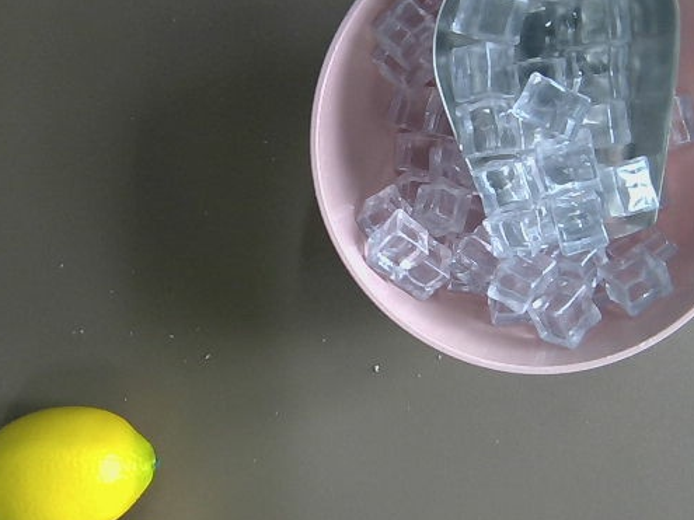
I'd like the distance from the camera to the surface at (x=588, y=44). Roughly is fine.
Somewhere near 0.27 meters.
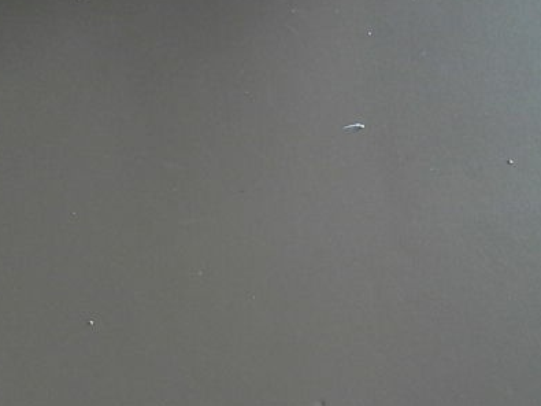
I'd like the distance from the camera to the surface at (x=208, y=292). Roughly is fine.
Somewhere near 0.31 meters.
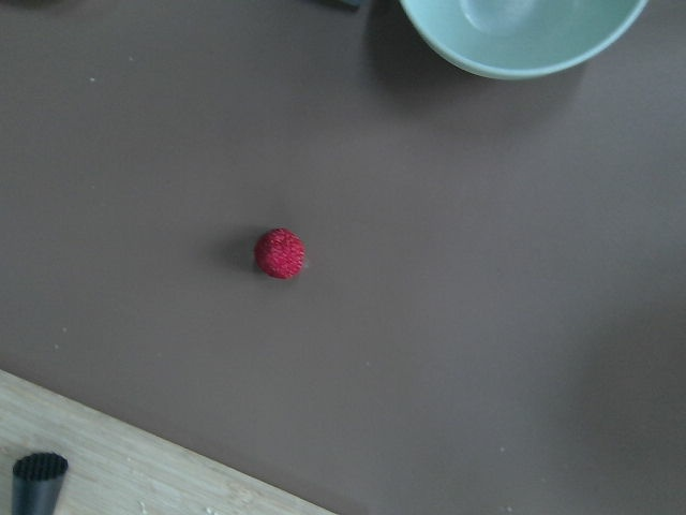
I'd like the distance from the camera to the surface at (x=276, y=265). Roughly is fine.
Somewhere near 0.31 meters.
